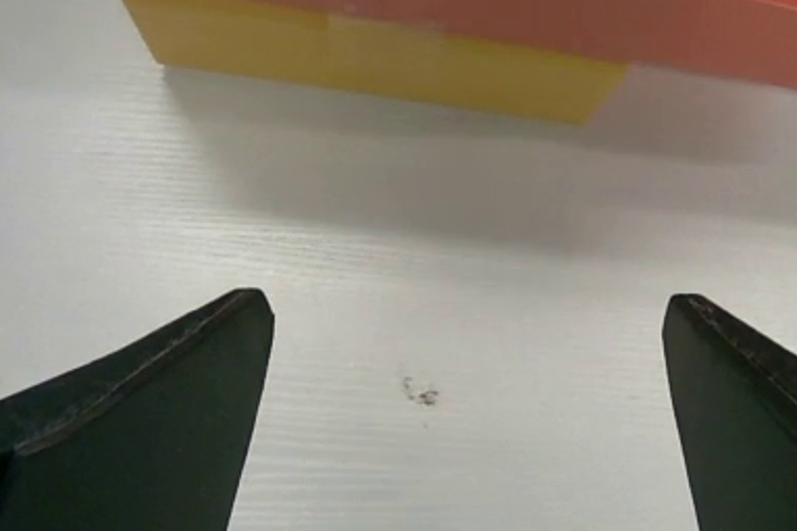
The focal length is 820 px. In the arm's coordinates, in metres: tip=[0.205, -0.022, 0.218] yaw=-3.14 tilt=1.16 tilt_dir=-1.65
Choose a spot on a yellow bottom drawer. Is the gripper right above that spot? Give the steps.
Yellow bottom drawer: pixel (198, 30)
Spot straight below the gripper: (385, 383)
Offset right in the image ~ -0.084 m
Offset up in the image ~ 0.132 m
Image right, in the arm's axes = (cos(yaw), sin(yaw)) = (cos(-3.14), sin(-3.14)) = (-1.000, -0.002)
Image up, in the arm's axes = (-sin(yaw), cos(yaw)) = (0.002, -1.000)
Move = offset right * image right + offset up * image up = -0.084 * (-1.000, -0.002) + 0.132 * (0.002, -1.000) = (0.084, -0.132) m
Target = tip + move = (0.205, -0.022) + (0.084, -0.132) = (0.289, -0.154) m
Distance to move = sqrt(0.084**2 + (-0.132)**2) = 0.156 m
Lined up (within 0.02 m)? 0.156 >= 0.02, so no
